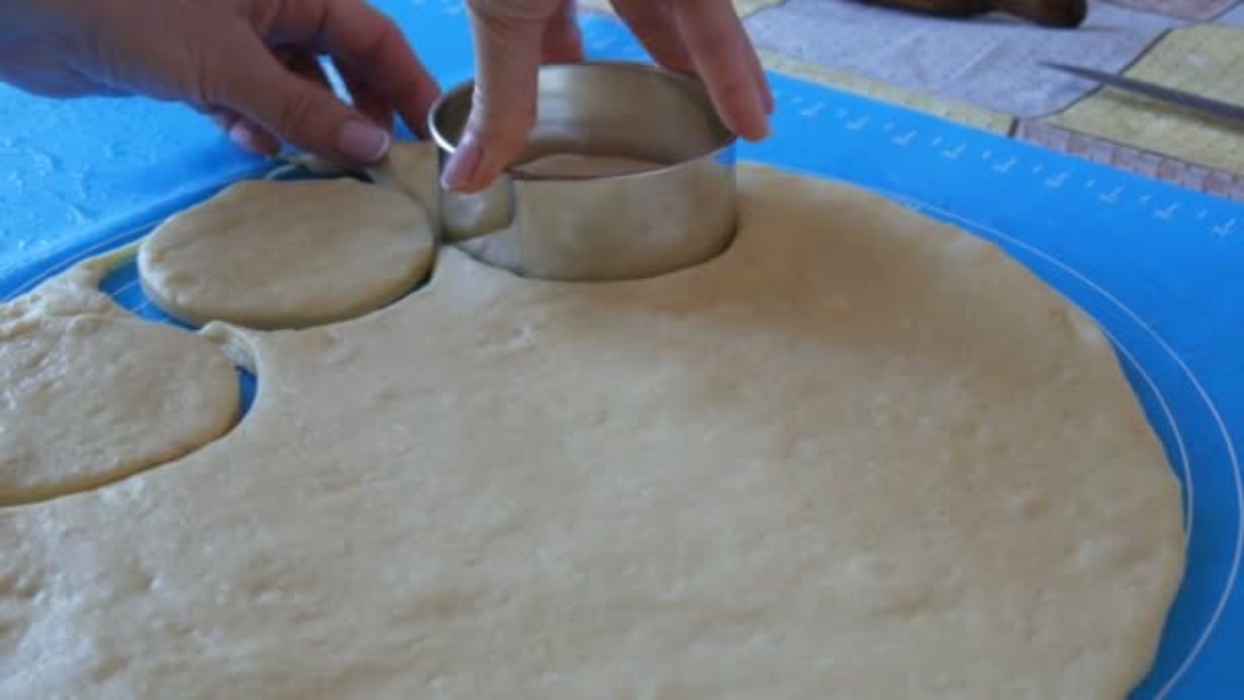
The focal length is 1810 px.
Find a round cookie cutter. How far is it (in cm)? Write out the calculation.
Location: (608, 201)
Edge pixels: (440, 197), (731, 160)
Size in the image = sqrt((731 - 440)^2 + (197 - 160)^2) = 293 px
Real size: about 8.7 cm
Depth = focal length * real size / size in the image = 1810 * 8.7 / 293 = 53.7 cm
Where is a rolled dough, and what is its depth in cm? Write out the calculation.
Location: (287, 254)
Edge pixels: (140, 271), (432, 238)
Size in the image = sqrt((432 - 140)^2 + (271 - 238)^2) = 294 px
Real size: about 8.9 cm
Depth = focal length * real size / size in the image = 1810 * 8.9 / 294 = 54.8 cm
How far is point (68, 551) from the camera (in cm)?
45.2
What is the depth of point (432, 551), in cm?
45.0
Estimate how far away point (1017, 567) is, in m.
0.444
